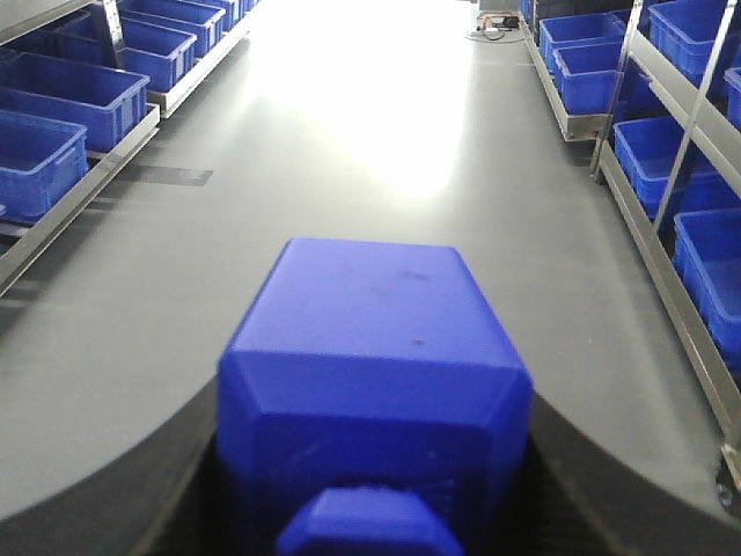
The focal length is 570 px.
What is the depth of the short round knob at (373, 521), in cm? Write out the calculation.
Real span ≈ 1.9 cm
Edges: (291, 521), (442, 521)
Span in pixels = 442 - 291 = 151 px
Depth = focal length · real span / span in pixels = 570 · 1.9 / 151 = 7.2 cm
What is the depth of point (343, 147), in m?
2.54
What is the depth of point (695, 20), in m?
1.71
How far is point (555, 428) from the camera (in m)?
0.10
